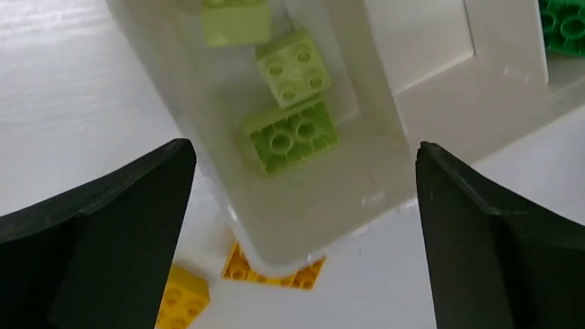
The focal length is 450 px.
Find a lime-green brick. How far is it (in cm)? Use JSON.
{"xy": [294, 71], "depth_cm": 24.4}
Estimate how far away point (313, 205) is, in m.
0.223
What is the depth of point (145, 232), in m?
0.112
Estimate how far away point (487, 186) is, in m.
0.101
